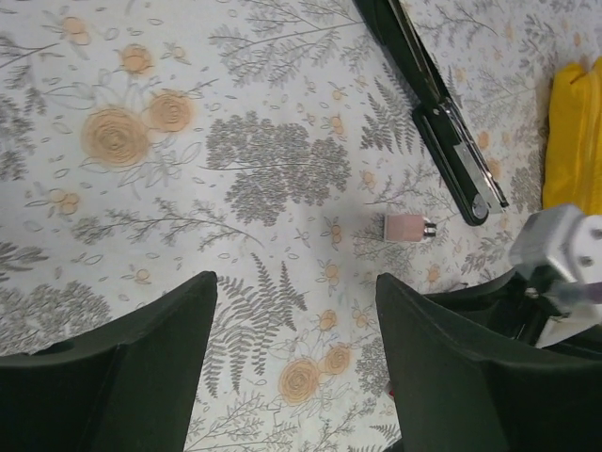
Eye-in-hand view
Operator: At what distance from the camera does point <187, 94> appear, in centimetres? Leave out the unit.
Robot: 26.3
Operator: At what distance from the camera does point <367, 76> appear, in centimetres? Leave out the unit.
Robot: 34.3
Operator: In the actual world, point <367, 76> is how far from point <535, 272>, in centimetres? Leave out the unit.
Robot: 23.6
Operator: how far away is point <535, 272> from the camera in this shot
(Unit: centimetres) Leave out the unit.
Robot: 18.6
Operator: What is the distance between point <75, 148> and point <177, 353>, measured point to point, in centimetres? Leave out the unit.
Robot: 18.9
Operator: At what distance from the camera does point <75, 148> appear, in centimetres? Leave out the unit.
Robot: 23.0
